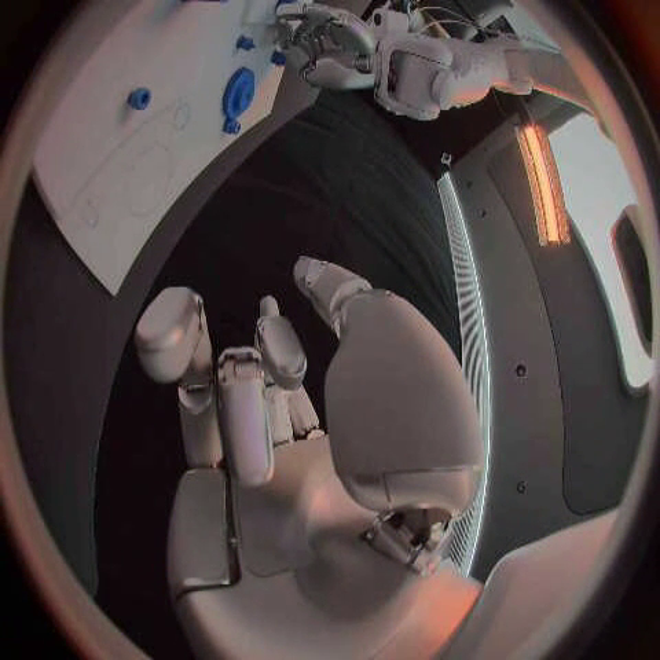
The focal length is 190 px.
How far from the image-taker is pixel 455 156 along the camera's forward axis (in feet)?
6.312

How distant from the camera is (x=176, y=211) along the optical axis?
0.187 meters

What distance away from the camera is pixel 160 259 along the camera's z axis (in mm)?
198
